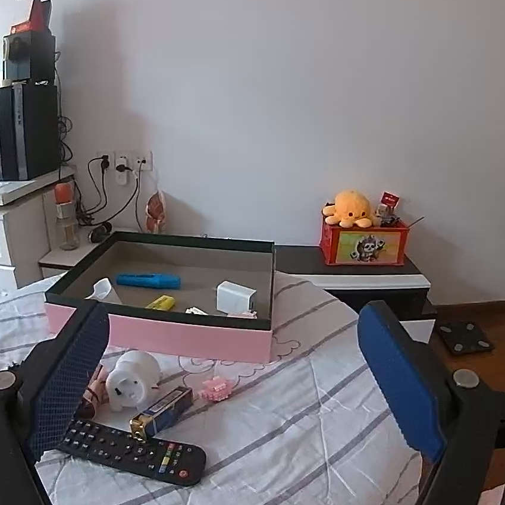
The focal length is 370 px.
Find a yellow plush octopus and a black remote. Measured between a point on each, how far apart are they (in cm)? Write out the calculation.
Yellow plush octopus: pixel (351, 210), depth ~ 132.3 cm
Black remote: pixel (163, 460), depth ~ 24.2 cm
Offset across the image ~ 54.1 cm
Depth offset = 132.3 - 24.2 = 108.1 cm
Distance = sqrt(offset across the image**2 + depth offset**2) = sqrt(54.1**2 + 108.1**2) = 120.9 cm
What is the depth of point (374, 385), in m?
0.336
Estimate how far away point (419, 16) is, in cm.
128.3
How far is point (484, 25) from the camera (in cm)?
125.0
